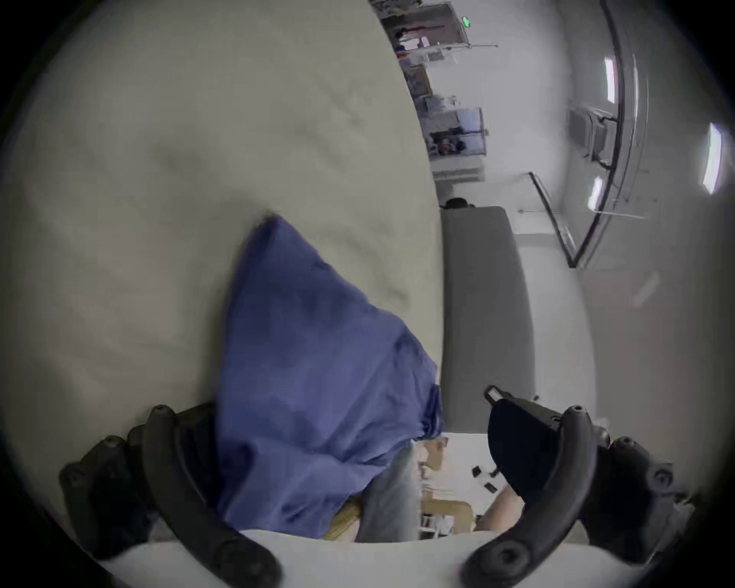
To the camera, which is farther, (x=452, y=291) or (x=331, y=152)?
(x=452, y=291)

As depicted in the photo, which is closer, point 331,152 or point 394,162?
point 331,152

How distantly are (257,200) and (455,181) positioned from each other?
722.6cm

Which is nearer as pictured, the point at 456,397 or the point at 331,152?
the point at 331,152

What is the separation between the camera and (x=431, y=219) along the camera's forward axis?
94.5 centimetres

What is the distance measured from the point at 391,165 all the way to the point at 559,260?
30.294 feet

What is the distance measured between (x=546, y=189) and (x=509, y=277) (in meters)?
8.24

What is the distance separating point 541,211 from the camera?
6615mm

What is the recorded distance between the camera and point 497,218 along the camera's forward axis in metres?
1.29

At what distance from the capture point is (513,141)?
4785 mm

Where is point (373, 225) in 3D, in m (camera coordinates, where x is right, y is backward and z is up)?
(0.008, -0.293, 0.096)

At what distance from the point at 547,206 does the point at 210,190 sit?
24.956 feet

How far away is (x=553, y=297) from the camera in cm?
564.0

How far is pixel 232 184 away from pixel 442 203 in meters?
6.24

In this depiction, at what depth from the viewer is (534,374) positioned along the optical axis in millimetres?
776

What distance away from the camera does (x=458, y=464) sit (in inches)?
156.91

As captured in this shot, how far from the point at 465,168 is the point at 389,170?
268.34 inches

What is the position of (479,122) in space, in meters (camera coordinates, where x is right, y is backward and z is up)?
(3.457, -4.771, 5.336)

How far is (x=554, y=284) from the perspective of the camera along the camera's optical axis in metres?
5.82

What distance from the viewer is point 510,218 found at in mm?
6948

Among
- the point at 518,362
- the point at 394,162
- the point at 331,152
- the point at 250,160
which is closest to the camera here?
the point at 250,160

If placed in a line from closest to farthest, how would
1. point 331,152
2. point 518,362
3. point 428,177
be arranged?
point 331,152
point 518,362
point 428,177

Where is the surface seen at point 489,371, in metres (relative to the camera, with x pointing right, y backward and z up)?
(0.578, -0.894, -0.365)
